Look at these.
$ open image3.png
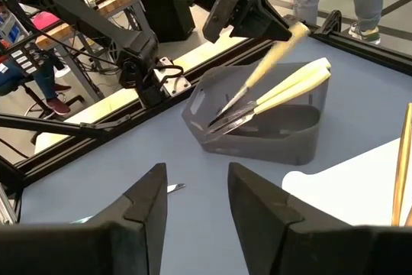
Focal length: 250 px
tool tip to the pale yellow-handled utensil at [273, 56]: 29.0 centimeters.
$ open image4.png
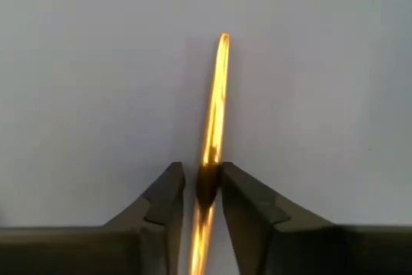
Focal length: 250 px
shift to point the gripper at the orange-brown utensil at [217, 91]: Right by 0.7 centimeters, then up by 3.8 centimeters.
